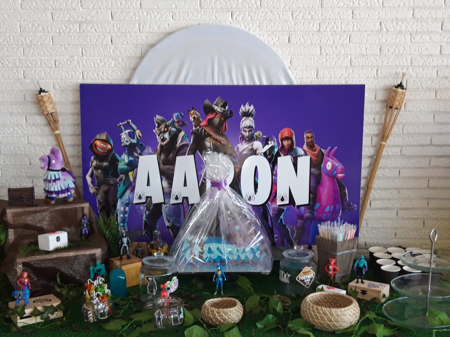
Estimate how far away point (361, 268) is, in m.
2.114
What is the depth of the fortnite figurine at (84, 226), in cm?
235.2
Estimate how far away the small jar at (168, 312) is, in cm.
192.1
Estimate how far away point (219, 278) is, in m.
2.174
